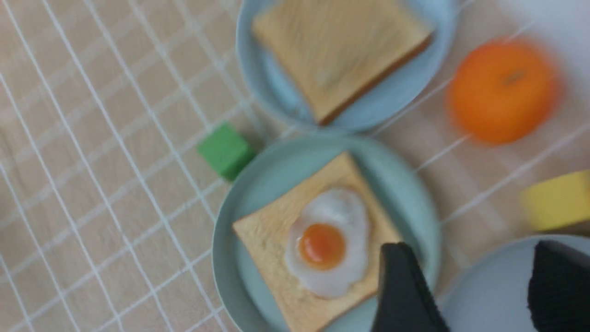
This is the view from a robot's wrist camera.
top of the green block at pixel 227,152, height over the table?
Approx. 3 cm
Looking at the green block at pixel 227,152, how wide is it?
Approx. 4 cm
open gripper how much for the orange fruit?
Approx. 7 cm
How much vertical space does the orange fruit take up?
Approx. 6 cm
